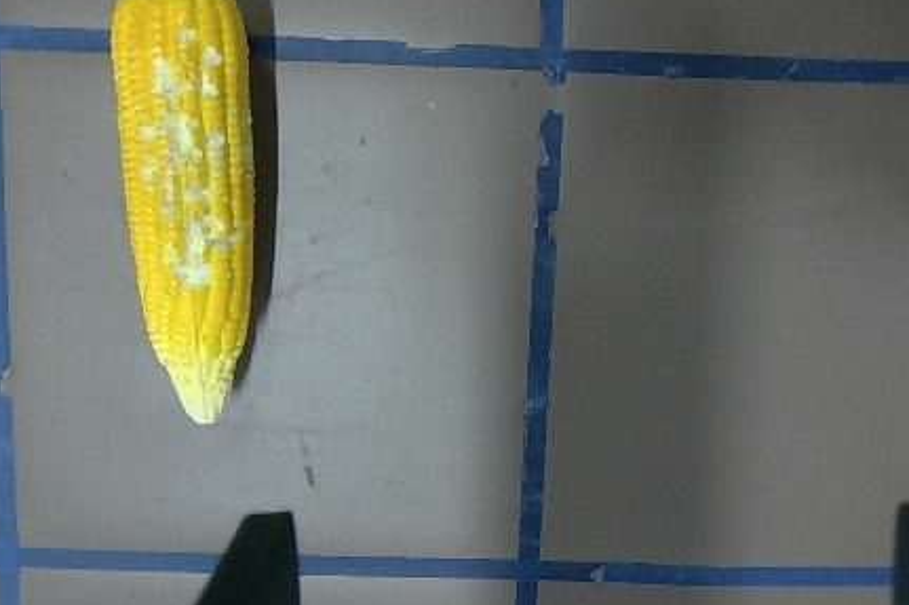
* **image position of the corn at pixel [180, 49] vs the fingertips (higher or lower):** higher
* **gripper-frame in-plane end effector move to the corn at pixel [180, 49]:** 139 millimeters left, then 83 millimeters up
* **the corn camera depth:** 368 millimeters
